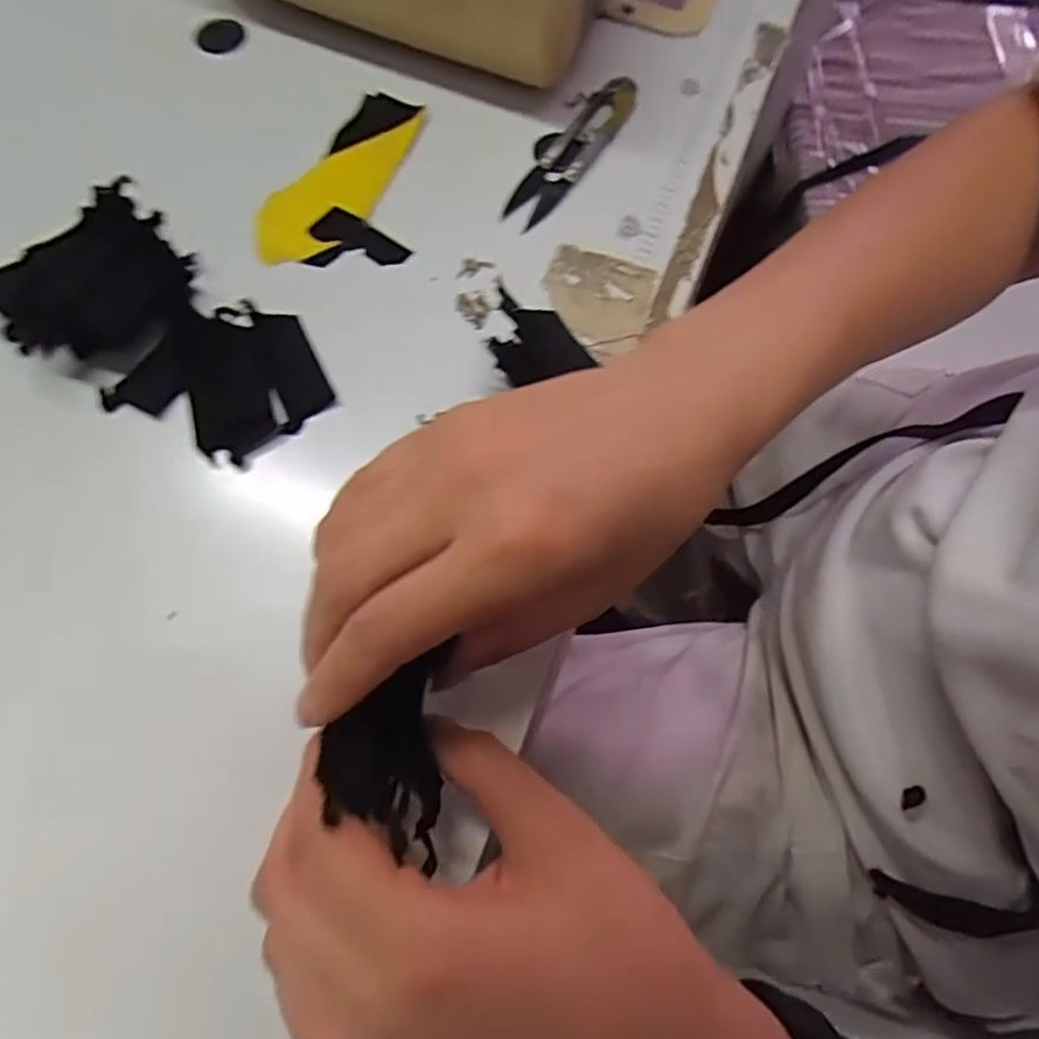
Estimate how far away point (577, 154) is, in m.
0.333
